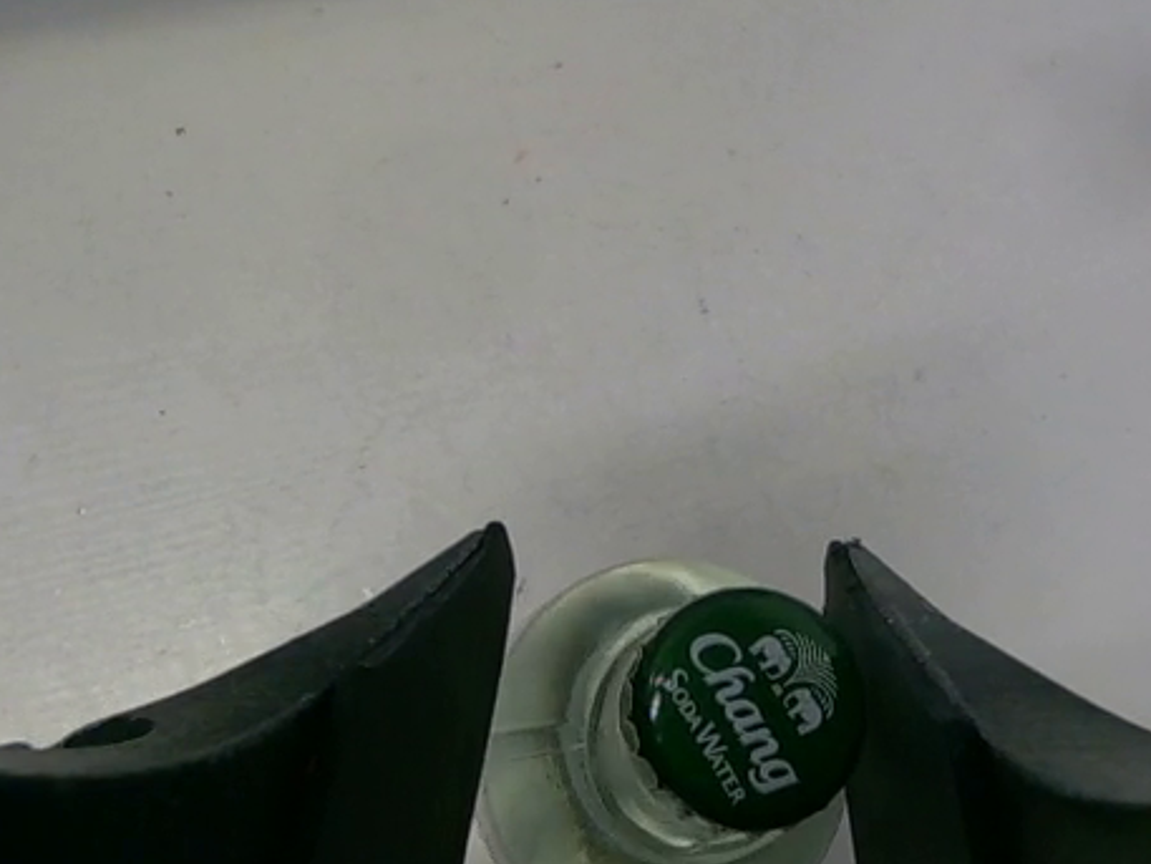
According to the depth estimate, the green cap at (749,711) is 11.3 centimetres from the camera.
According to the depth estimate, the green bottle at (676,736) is 11.3 centimetres from the camera.
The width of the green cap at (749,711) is 2.7 centimetres.
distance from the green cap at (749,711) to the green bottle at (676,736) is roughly 0.9 centimetres
